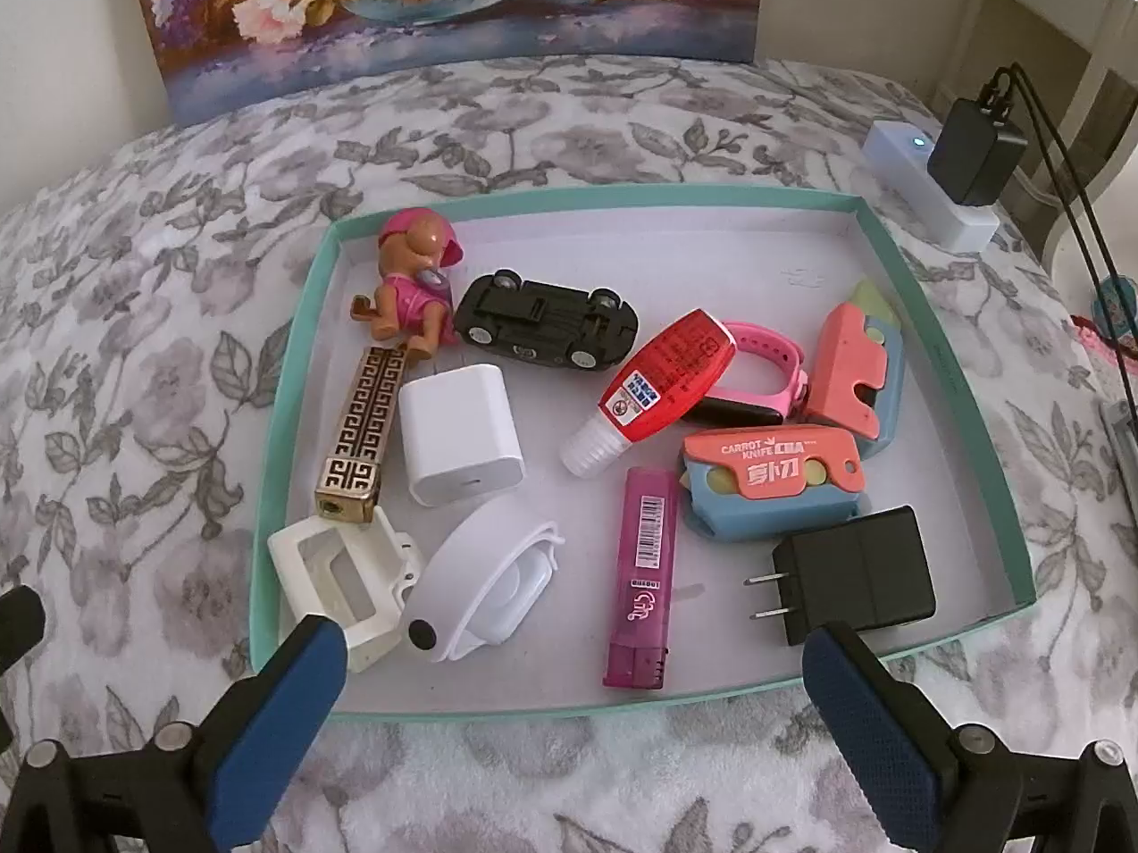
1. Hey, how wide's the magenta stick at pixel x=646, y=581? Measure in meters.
0.019 m
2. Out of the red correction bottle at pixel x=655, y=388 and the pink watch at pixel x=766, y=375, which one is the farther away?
The pink watch
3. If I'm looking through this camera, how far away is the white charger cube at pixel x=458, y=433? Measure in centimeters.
18.9 cm
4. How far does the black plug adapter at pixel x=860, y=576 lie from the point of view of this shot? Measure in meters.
0.162 m
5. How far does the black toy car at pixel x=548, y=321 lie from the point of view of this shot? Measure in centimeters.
21.5 cm
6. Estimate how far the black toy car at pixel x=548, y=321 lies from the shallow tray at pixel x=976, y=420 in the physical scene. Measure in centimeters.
19.0 cm
